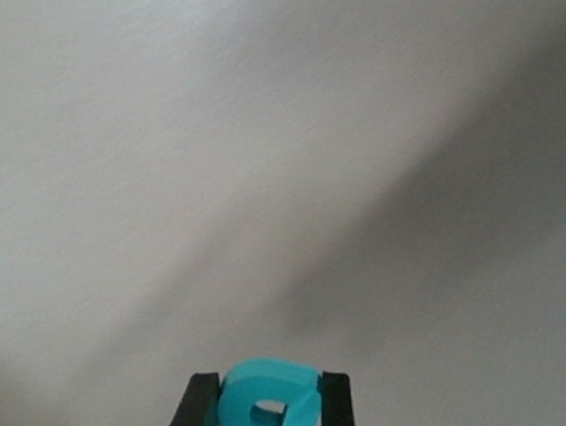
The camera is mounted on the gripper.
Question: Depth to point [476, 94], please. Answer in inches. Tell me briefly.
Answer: The distance between the lens and point [476, 94] is 6 in.

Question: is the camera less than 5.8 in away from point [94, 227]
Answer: No

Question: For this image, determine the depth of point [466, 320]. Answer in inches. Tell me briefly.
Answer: Looking through the camera, point [466, 320] is about 7 in away.

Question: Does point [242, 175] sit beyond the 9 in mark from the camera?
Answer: No

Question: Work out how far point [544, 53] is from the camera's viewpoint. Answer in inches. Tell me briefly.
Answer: Point [544, 53] appears at a camera distance of 6 in.

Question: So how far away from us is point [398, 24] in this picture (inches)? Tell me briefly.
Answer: Point [398, 24] is at a depth of 6 in.

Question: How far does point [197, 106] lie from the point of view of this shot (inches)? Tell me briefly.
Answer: Point [197, 106] is at a depth of 7 in.

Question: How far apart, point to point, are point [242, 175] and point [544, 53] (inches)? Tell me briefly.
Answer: distance from point [242, 175] to point [544, 53] is roughly 4 in

